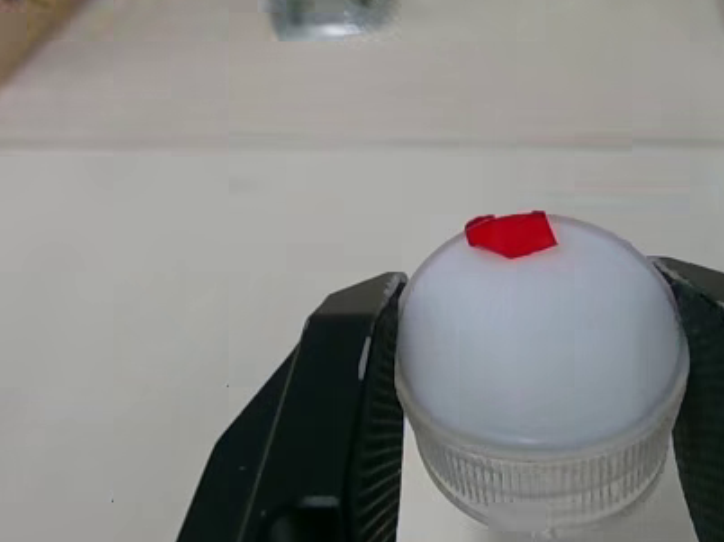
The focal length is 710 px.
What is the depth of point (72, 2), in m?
0.38
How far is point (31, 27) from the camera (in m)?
0.35
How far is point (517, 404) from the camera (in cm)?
7.6
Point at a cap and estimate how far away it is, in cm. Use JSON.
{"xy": [541, 359], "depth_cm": 7.8}
